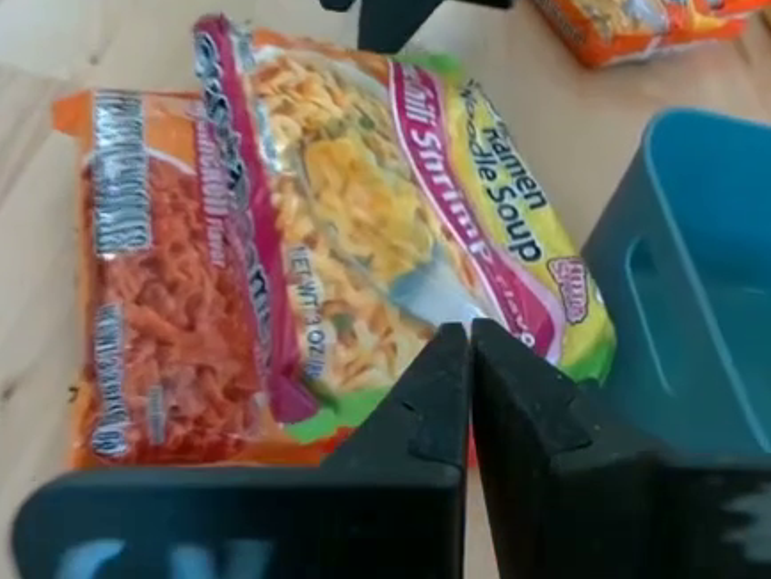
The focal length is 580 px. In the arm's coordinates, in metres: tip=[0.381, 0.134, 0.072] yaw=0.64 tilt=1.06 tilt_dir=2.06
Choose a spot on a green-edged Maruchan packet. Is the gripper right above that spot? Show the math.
Green-edged Maruchan packet: pixel (398, 228)
Going straight down, the gripper lands at: (373, 488)
Error right in the image ≈ -0.008 m (measured parallel to the ground, though from here the point appears right of the landing spot)
Error up in the image ≈ 0.052 m
Image right, in the arm's axes = (cos(yaw), sin(yaw)) = (cos(0.64), sin(0.64)) = (0.802, 0.597)
Image up, in the arm's axes = (-sin(yaw), cos(yaw)) = (-0.597, 0.802)
Move = error right × image right + error up × image up = -0.008 × (0.802, 0.597) + 0.052 × (-0.597, 0.802) = (-0.037, 0.037) m
Goal = tip + move = (0.381, 0.134) + (-0.037, 0.037) = (0.344, 0.171) m
Length of the move = √((-0.037)² + 0.037²) = 0.052 m
Lined up (within 0.02 m)? 0.052 ≥ 0.02, so no
